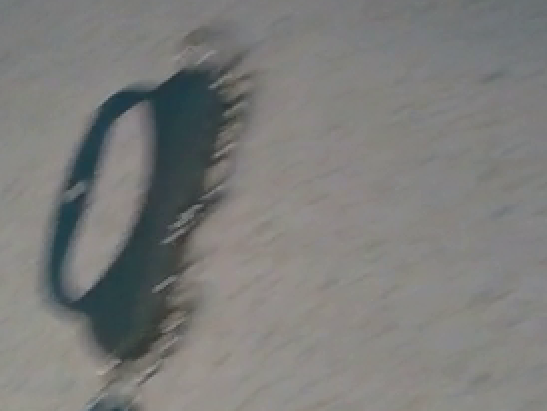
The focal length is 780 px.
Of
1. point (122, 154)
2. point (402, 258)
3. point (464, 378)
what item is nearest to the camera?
point (464, 378)

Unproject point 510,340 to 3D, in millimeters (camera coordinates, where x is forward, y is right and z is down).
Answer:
(315, 91, 52)

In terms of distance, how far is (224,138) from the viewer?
383 mm

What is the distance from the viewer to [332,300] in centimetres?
34.3

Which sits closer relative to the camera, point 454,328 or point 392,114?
point 454,328

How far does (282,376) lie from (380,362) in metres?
0.043

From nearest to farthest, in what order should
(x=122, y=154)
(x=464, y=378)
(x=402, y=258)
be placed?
(x=464, y=378) → (x=402, y=258) → (x=122, y=154)

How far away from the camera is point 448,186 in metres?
0.339

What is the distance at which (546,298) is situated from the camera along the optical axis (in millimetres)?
315

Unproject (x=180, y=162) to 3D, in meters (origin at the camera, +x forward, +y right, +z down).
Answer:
(0.387, -0.047, -0.022)

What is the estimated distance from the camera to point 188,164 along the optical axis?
1.263ft

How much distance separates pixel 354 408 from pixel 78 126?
206 millimetres

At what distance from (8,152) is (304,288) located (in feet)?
0.629

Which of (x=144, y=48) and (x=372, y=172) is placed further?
(x=144, y=48)

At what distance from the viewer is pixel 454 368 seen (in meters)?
0.319

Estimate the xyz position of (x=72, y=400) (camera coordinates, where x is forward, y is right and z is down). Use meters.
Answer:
(0.373, -0.096, 0.093)

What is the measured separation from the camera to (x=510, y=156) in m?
0.334

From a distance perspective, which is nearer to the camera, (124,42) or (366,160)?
(366,160)

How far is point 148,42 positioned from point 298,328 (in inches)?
6.90

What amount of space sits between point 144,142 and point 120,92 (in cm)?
3.5

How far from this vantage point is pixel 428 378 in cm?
32.1

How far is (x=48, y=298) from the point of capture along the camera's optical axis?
0.393 meters

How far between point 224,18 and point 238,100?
49mm
